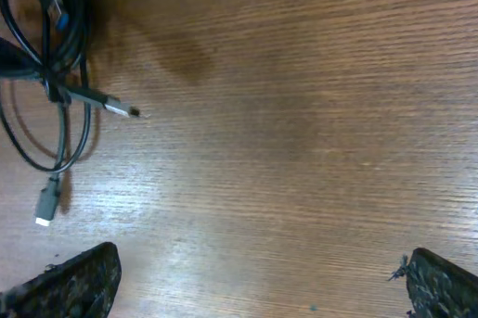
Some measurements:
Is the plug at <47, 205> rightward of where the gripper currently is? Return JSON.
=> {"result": false}
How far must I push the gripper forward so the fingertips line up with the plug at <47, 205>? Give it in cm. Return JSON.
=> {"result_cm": 11.7}
